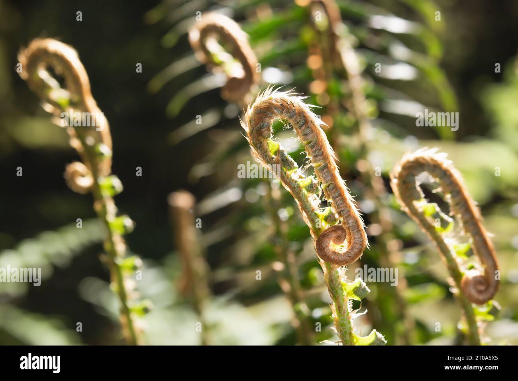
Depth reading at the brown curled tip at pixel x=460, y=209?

approx. 37.7 centimeters

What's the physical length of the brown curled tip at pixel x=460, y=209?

approx. 8.0 centimeters

